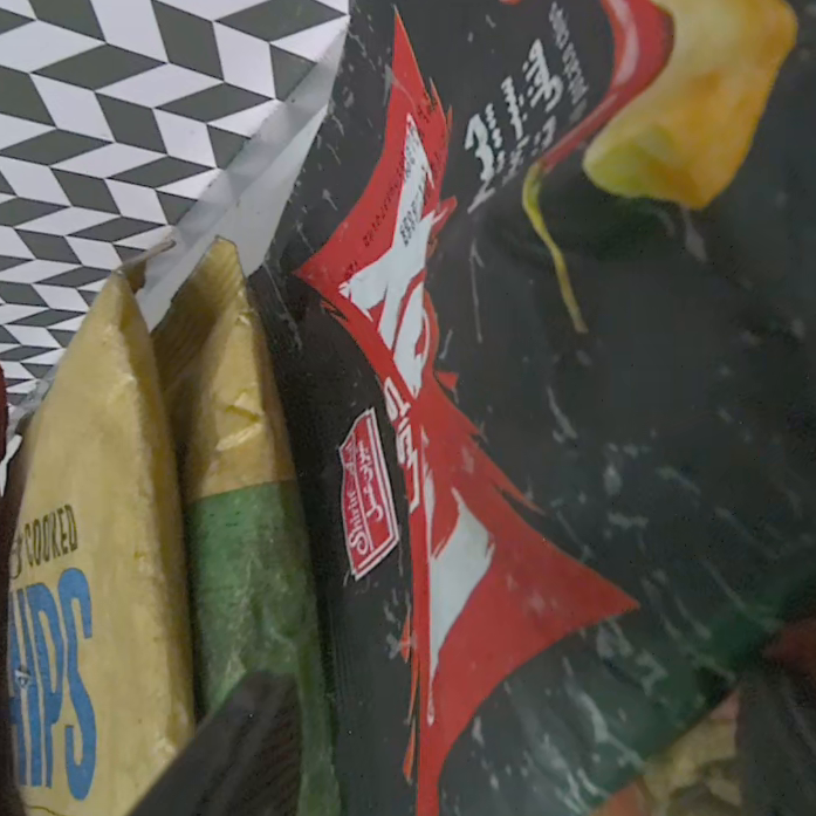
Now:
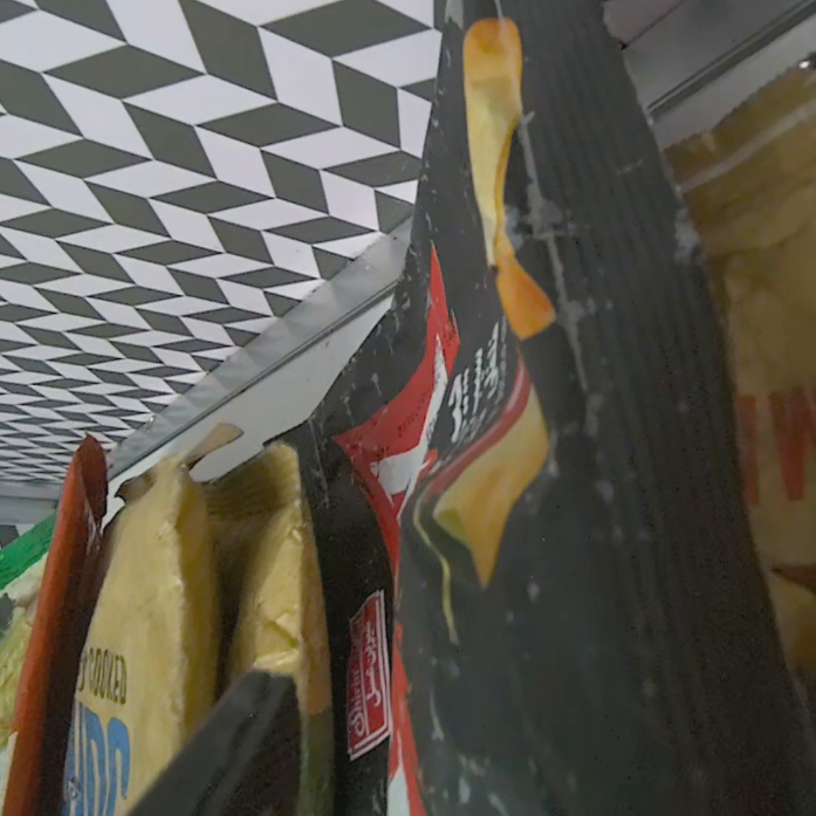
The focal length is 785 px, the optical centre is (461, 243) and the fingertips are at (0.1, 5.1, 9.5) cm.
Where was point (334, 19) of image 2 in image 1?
out of view
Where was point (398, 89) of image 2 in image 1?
out of view
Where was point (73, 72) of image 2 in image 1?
out of view
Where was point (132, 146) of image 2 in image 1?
[16, 5]
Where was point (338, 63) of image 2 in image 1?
out of view
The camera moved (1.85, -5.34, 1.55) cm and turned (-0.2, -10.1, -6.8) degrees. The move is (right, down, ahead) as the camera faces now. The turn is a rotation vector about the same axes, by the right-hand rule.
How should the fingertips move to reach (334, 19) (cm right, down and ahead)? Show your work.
In image 1: out of view, so can't triangulate
Depth by eye ≈ 18.6 cm
Right of the camera ≈ -3.0 cm
Down from the camera ≈ -5.0 cm
Offset = (right, down, depth) - fingertips = (-3.0, -5.0, 18.6) - (0.1, 5.1, 9.5) = (-3.1, -10.1, 9.1) cm
Between the fingers? no
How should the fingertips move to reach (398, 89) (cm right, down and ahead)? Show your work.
In image 1: out of view, so can't triangulate
Depth by eye ≈ 20.7 cm
Right of the camera ≈ -1.6 cm
Down from the camera ≈ -3.8 cm
Offset = (right, down, depth) - fingertips = (-1.6, -3.8, 20.7) - (0.1, 5.1, 9.5) = (-1.7, -8.9, 11.2) cm
Between the fingers? no
